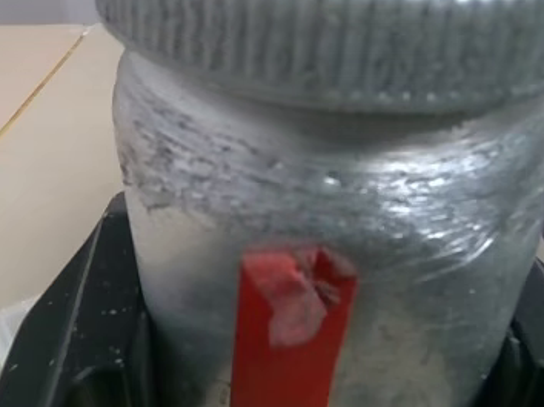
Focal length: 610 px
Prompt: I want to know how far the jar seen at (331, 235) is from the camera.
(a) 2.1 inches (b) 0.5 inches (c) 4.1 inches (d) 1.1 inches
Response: (a)

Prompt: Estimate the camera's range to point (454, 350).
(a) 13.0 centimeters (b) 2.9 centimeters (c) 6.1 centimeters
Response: (c)

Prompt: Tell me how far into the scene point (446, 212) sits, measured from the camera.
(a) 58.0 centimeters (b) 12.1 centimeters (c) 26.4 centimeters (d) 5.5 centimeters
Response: (d)

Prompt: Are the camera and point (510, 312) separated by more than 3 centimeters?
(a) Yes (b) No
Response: (a)

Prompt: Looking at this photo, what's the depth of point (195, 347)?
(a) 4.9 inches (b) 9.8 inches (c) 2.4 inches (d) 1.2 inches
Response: (c)

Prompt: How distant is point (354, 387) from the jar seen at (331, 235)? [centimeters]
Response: 1.7 centimeters

